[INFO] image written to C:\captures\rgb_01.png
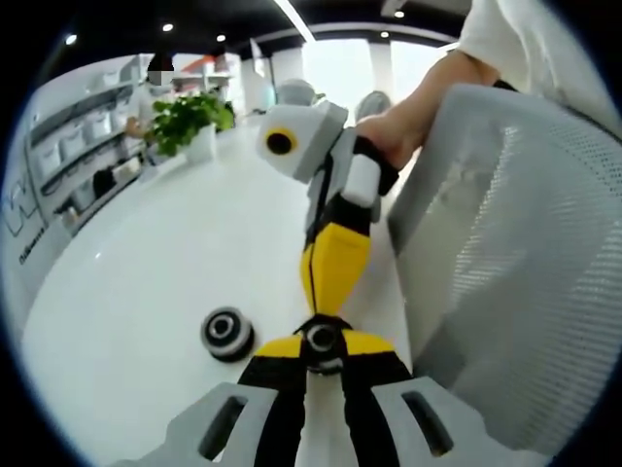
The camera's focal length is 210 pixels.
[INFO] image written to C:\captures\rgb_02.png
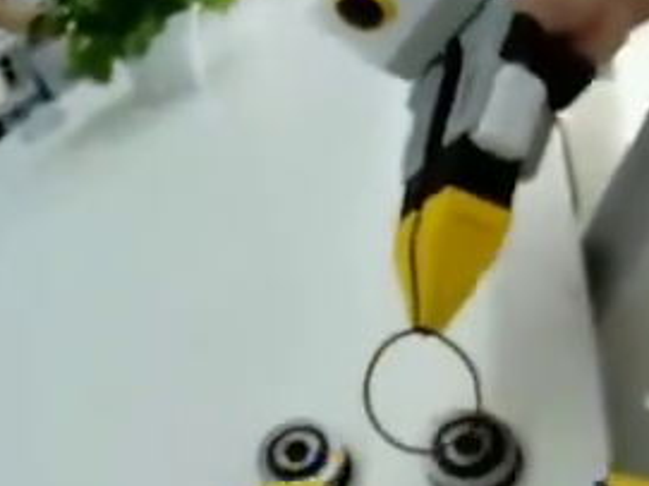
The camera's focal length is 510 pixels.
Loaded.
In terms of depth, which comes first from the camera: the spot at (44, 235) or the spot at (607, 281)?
the spot at (607, 281)
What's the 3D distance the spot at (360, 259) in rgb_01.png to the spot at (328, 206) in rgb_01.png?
4 cm
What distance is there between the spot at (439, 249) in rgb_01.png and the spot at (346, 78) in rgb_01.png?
497 cm
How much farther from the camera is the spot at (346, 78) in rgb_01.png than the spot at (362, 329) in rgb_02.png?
326 cm
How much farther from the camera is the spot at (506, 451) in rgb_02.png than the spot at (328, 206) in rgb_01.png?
6 cm
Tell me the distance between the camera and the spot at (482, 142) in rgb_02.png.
16 cm
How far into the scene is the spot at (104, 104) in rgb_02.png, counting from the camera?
94 cm
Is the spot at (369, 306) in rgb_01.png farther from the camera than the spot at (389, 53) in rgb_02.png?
nope
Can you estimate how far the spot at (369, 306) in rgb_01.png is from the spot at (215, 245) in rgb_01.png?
20 cm
